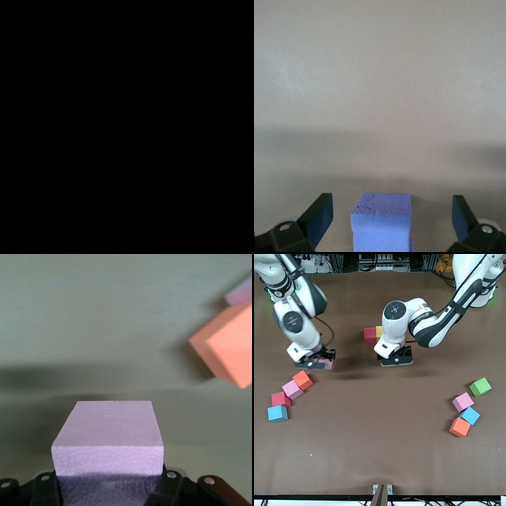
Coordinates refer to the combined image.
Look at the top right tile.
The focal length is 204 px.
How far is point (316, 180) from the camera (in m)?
0.256
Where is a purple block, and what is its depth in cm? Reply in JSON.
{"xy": [380, 220], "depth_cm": 19.9}
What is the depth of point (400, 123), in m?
0.248
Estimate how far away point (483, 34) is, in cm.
23.7
